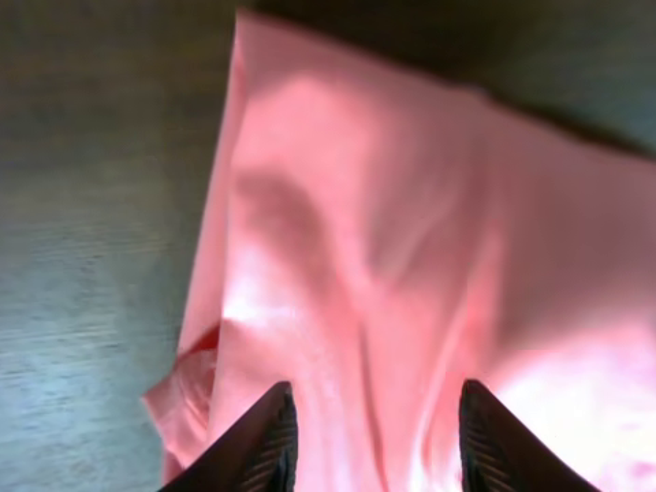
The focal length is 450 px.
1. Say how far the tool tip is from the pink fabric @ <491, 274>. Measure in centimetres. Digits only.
7.9
